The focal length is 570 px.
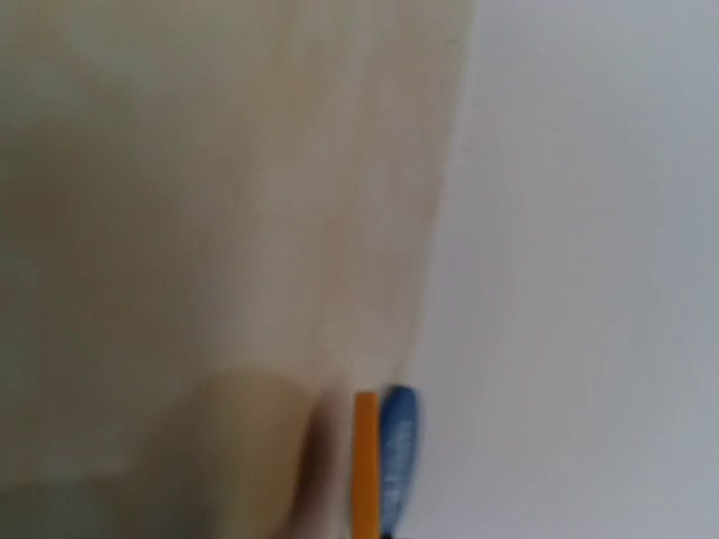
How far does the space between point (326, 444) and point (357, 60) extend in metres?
0.077

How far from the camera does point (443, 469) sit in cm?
18.5

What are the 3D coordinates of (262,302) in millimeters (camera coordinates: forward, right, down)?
(83, -13, 5)

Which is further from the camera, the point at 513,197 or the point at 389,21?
the point at 513,197

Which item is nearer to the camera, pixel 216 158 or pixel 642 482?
pixel 216 158

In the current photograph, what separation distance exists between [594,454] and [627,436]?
0.49 inches

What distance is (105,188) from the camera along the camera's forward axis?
51mm

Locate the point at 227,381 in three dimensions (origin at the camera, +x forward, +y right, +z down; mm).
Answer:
(76, -17, 15)

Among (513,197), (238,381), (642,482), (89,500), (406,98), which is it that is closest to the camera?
(89,500)

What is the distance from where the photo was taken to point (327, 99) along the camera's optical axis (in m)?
0.097

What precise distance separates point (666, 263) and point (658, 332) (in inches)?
1.01

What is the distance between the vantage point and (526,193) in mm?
212

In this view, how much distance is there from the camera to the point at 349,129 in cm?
10.8

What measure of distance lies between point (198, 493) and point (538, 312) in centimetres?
15.1

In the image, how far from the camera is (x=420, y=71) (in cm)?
15.1

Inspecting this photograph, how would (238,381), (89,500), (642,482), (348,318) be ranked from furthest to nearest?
(642,482)
(348,318)
(238,381)
(89,500)

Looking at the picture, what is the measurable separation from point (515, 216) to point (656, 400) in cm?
8.3

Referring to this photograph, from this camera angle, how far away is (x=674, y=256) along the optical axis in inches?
7.39

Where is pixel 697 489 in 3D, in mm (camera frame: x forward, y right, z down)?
(161, 110, 70)

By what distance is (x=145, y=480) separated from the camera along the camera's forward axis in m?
0.061

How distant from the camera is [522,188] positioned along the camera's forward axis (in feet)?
0.700

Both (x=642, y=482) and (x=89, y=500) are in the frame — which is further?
(x=642, y=482)

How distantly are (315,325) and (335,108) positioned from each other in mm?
39
